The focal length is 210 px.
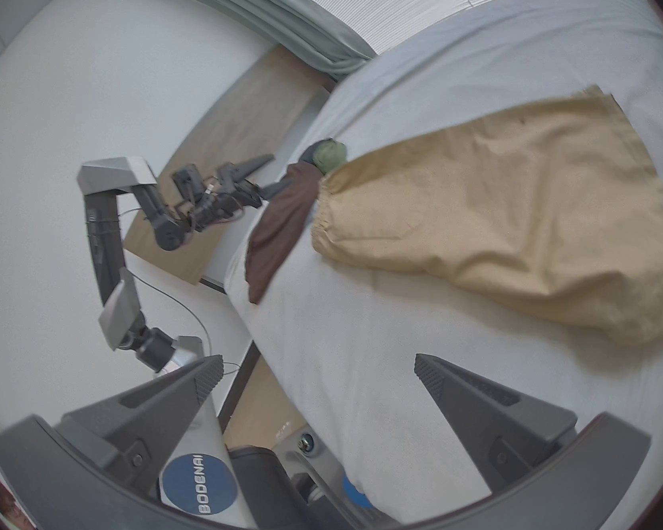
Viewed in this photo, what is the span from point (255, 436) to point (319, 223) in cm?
120.7

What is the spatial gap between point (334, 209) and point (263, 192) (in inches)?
6.82

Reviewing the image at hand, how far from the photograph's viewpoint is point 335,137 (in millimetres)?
609

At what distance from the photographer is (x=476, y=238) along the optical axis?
0.520ft

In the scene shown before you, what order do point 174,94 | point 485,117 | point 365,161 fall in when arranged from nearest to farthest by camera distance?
point 485,117
point 365,161
point 174,94

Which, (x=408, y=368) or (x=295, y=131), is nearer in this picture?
(x=408, y=368)

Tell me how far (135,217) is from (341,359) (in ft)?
3.238

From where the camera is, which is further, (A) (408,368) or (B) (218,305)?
(B) (218,305)

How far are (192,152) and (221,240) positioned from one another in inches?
17.38

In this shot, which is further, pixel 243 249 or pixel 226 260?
pixel 226 260

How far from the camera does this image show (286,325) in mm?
377

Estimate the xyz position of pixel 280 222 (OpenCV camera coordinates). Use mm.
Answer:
(-136, -113, 529)

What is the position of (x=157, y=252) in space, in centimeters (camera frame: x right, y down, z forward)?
(-75.3, -4.6, 71.8)

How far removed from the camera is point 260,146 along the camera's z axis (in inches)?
35.78

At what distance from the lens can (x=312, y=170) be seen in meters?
0.531

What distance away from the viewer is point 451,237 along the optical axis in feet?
0.581

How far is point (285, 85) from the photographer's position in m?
0.920

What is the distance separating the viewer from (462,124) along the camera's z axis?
20.9cm

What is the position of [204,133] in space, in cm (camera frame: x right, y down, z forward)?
(-59.6, -62.0, 75.7)

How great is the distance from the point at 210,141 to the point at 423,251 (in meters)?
1.050

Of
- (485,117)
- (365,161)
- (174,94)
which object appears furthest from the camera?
(174,94)

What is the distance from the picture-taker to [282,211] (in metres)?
0.535

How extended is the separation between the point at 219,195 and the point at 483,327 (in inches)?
16.73
